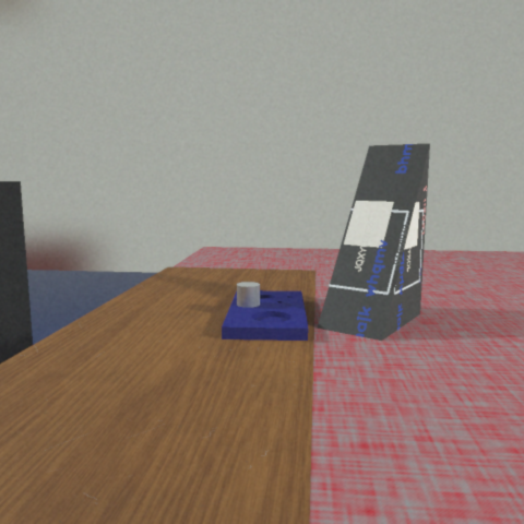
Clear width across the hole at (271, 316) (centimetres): 3.4
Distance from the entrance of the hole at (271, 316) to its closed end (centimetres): 0.5
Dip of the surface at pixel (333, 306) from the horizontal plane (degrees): 59
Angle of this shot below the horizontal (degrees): 9
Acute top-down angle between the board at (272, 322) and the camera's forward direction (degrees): 2
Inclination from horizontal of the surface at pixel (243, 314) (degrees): 0
